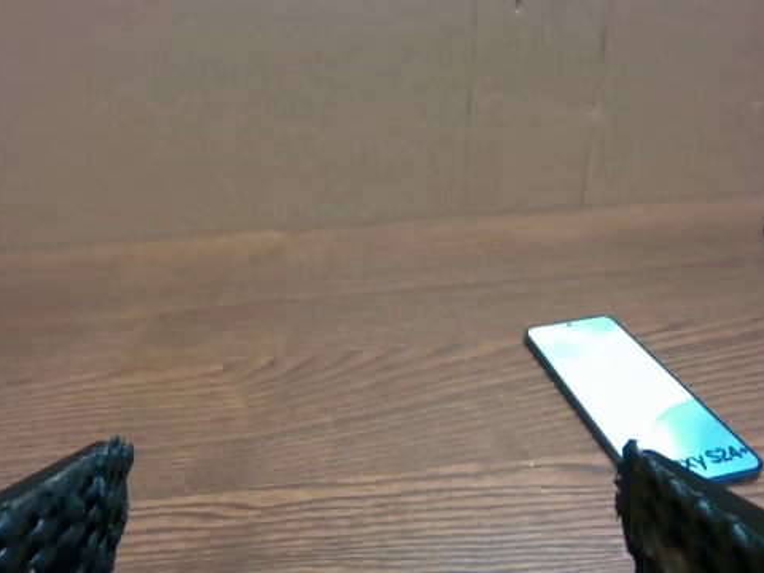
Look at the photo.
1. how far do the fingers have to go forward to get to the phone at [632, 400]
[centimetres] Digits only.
19.7
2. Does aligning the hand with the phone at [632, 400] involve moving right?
Yes.
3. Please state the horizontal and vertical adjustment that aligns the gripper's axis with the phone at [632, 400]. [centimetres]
right 16.6, down 14.0
